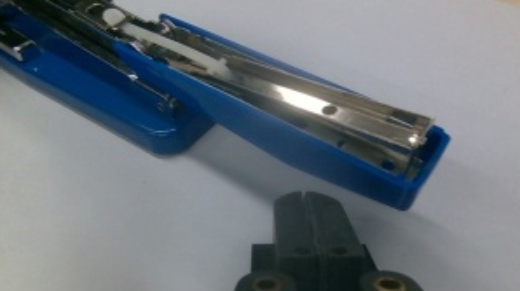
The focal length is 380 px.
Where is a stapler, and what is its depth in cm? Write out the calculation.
Location: (163, 81)
Edge pixels: (182, 151), (226, 39)
Size in pixels = √((226 − 182)² + (151 − 39)²) = 120 px
Physical size ≈ 4.4 cm
Depth = focal length × physical size / size in pixels = 380 × 4.4 / 120 = 13.9 cm
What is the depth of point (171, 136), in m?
0.140
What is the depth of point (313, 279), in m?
0.075
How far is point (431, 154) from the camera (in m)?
0.101
